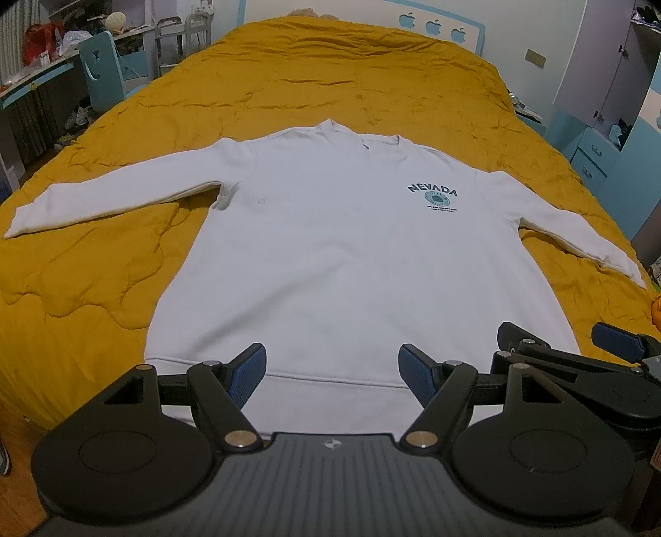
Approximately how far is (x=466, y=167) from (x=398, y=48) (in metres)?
1.25

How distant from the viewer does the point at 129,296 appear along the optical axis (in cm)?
26.5

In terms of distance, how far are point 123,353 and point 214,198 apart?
0.923 feet

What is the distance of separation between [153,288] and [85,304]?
0.267ft

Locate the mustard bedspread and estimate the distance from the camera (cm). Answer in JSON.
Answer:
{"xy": [330, 74], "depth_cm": 106.3}

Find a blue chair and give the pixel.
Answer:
(101, 70)

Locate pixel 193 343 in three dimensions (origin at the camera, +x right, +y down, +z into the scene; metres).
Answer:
(-0.119, 0.057, 0.237)

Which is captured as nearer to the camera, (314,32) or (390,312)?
(390,312)

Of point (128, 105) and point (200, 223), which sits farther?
point (128, 105)

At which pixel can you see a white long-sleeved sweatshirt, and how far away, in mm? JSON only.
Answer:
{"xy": [330, 256], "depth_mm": 354}

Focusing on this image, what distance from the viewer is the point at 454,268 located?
0.38 m

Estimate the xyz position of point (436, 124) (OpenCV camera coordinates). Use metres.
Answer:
(0.292, -0.430, 0.774)

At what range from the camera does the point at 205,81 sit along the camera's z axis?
0.83 meters

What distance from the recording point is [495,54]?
58.42 inches

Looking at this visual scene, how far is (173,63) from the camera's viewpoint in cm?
136.7

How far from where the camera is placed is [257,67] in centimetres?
102.8

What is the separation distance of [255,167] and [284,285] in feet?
0.78

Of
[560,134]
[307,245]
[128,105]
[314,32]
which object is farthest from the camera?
[560,134]

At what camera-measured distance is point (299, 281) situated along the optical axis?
1.046ft

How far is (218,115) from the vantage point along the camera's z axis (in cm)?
64.4
